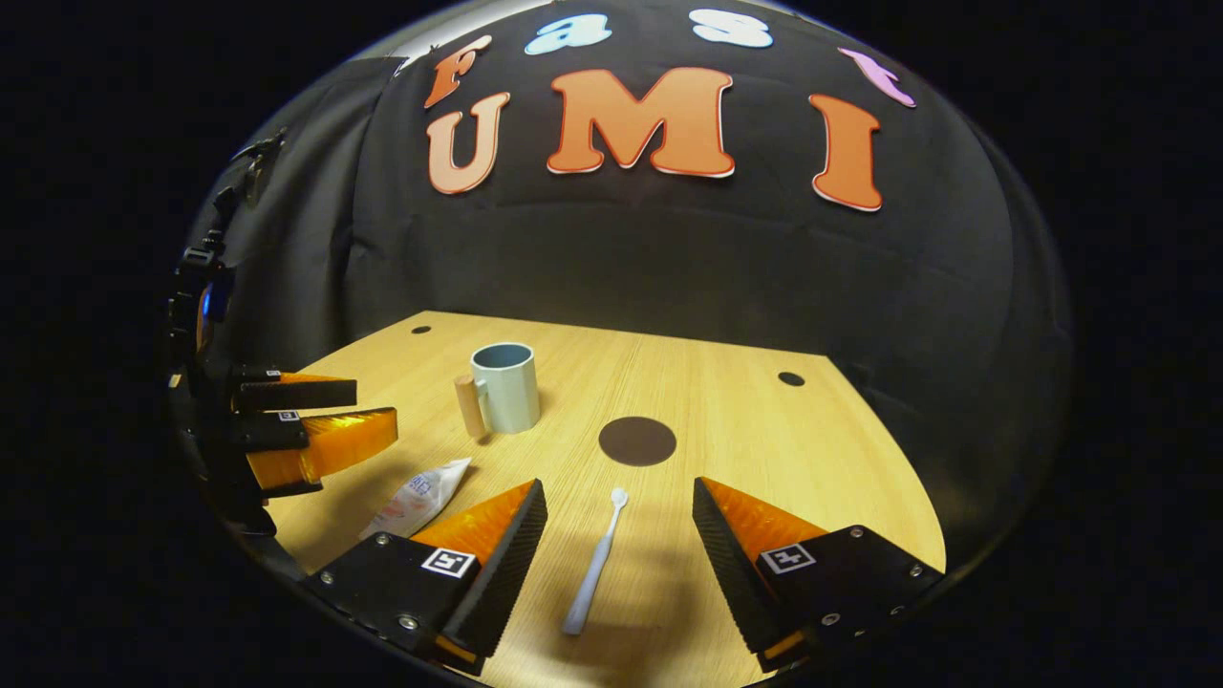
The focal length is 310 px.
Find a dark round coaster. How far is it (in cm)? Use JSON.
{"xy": [637, 440], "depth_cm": 34.0}
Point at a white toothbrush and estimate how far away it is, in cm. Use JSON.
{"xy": [594, 564], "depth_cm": 18.2}
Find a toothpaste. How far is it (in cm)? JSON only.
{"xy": [417, 497], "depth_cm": 20.2}
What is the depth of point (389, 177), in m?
0.571
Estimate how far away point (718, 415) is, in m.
0.388
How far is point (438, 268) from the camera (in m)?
0.721
